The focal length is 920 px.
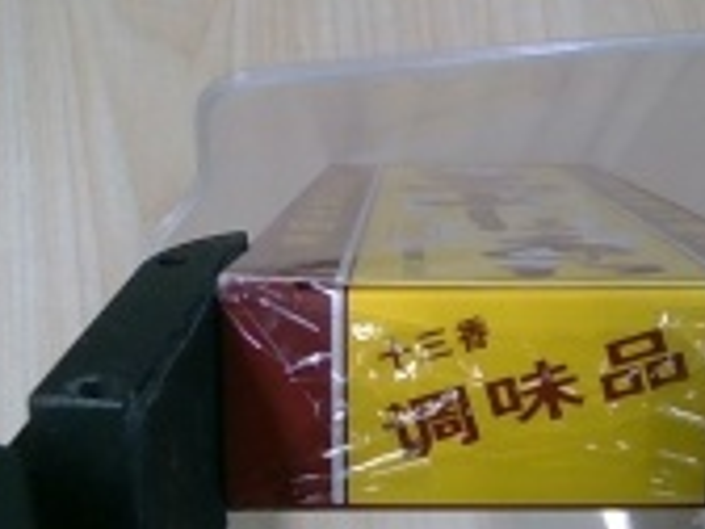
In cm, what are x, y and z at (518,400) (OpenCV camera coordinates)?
(1.5, 1.2, 8.2)

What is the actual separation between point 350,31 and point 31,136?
97mm

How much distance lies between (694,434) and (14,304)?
203mm

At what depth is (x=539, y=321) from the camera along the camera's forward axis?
80mm

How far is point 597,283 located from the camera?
0.080 metres

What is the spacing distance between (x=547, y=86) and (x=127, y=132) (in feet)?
0.400

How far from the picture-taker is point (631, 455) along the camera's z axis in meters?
0.082

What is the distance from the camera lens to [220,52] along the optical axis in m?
0.273

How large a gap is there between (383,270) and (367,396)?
0.039 ft

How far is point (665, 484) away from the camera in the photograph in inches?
3.27

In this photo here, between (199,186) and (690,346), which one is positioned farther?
(199,186)

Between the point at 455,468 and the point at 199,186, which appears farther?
the point at 199,186

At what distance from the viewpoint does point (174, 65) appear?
270 mm

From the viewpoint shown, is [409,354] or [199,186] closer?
[409,354]

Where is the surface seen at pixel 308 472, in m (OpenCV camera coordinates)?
(-0.004, 0.019, 0.085)

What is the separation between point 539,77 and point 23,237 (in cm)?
15.2

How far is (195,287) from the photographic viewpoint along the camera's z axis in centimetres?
8.6

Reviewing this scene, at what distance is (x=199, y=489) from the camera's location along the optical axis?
0.264 feet

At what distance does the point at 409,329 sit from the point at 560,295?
0.045ft

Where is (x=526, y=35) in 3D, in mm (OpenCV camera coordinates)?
(55, -72, 281)

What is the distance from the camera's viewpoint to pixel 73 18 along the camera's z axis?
10.74 inches
